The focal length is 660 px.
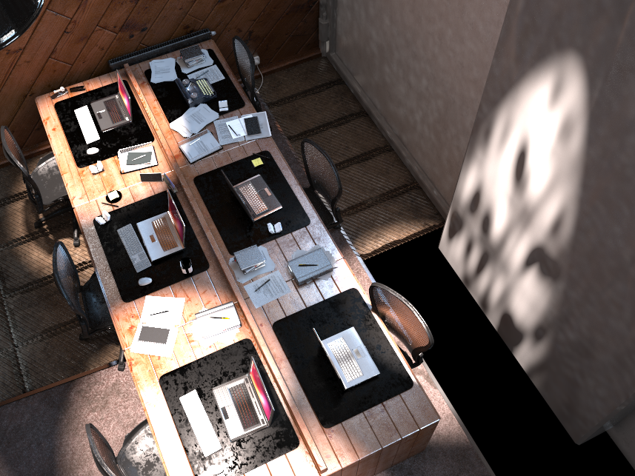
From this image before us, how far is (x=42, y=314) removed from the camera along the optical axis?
552 cm

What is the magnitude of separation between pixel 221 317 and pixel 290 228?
3.03 ft

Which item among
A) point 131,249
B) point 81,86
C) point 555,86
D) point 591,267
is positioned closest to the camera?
point 555,86

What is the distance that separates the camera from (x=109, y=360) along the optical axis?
5.29m

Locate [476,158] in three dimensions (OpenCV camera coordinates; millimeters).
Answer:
(1091, -551, 4578)

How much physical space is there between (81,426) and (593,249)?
12.6ft

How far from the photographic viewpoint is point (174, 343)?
458cm

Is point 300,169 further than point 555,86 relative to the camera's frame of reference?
Yes

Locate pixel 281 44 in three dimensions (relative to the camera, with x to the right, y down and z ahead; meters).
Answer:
(-0.38, -2.04, 6.91)

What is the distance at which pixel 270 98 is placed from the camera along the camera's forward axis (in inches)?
272

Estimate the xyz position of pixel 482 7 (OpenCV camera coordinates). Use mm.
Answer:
(1095, -1534, 4420)

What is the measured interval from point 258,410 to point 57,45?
369cm

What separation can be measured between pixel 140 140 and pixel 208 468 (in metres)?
2.86

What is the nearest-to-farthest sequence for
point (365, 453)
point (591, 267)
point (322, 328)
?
point (591, 267), point (365, 453), point (322, 328)

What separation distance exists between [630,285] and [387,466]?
2161mm

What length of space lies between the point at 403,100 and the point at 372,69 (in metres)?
0.58

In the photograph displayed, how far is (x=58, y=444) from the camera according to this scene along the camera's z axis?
491 centimetres

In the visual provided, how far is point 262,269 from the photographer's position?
4.91 m

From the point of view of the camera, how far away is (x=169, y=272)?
4885mm

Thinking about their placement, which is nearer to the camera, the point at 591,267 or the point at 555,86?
the point at 555,86

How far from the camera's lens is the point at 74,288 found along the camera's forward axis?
482 cm

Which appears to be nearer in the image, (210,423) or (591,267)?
(591,267)

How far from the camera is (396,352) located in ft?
14.9
